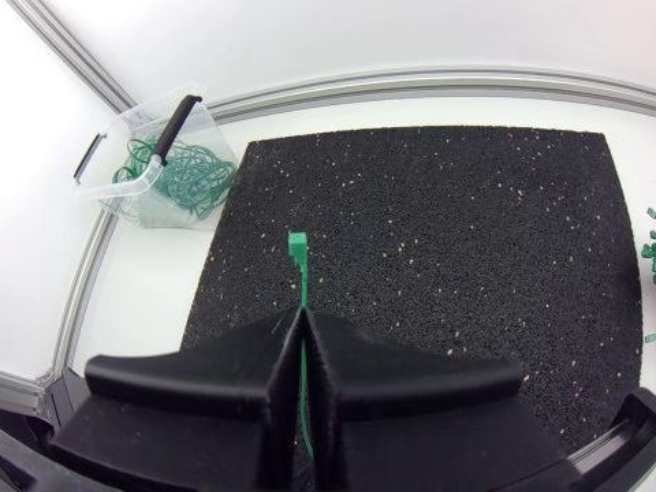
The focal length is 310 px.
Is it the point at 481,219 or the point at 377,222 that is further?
the point at 377,222

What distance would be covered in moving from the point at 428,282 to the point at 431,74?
0.333 metres

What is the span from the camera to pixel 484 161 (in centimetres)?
36.1

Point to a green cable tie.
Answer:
(298, 260)

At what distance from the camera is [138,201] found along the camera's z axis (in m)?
0.393

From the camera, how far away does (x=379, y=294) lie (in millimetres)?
341

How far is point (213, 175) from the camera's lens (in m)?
0.458

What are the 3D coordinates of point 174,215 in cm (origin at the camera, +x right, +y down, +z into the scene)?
(-23.3, -4.5, 43.1)

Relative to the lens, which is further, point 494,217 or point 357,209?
point 357,209

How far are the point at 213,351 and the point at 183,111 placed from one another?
0.389 m

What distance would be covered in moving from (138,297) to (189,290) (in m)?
0.131

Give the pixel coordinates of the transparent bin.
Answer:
(156,156)

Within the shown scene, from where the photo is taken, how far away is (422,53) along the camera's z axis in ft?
1.389

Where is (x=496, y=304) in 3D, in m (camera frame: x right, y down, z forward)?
(0.180, 0.063, 0.292)

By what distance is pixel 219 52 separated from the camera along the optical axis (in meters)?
0.480

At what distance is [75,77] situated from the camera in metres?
0.459

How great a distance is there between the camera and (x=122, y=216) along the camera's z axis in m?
0.501

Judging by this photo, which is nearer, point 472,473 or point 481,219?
point 472,473

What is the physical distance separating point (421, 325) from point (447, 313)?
31 mm
